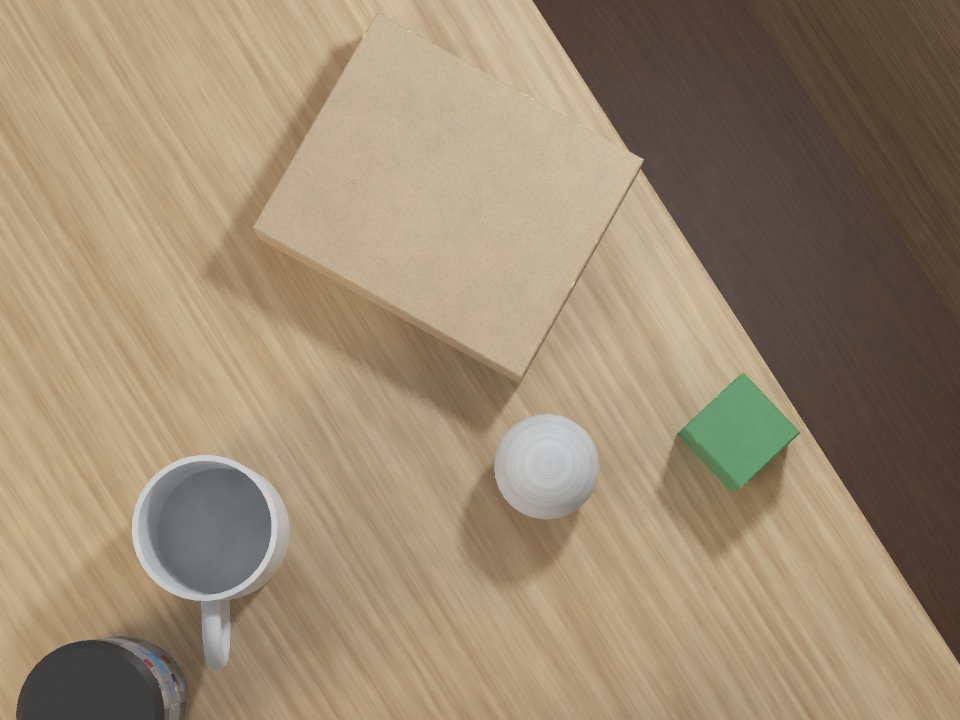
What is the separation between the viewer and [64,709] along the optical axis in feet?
3.692

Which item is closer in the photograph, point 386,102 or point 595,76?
point 386,102

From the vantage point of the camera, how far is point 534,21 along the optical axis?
1274 millimetres

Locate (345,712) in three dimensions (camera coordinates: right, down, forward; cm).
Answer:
(-7.3, 19.2, 123.5)

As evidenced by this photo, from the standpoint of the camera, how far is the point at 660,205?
1263 mm

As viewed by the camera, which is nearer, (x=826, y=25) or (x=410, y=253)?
(x=410, y=253)

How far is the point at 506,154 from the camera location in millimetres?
1226

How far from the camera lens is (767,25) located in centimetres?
198.1

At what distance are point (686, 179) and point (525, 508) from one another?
825 mm

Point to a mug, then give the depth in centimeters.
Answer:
[210, 538], 124.0 centimeters

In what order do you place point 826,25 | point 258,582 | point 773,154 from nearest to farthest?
point 258,582, point 826,25, point 773,154

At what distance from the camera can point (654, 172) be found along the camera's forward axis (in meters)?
1.981

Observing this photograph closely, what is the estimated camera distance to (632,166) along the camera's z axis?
122.5 cm

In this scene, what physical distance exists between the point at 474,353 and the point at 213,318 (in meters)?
0.150

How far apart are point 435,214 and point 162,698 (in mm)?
297

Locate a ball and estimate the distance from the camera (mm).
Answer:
(546,466), 1191 mm

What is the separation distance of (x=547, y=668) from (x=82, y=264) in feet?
1.119

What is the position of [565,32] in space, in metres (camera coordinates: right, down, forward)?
(0.075, -0.289, 1.994)

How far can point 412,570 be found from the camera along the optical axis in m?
1.242
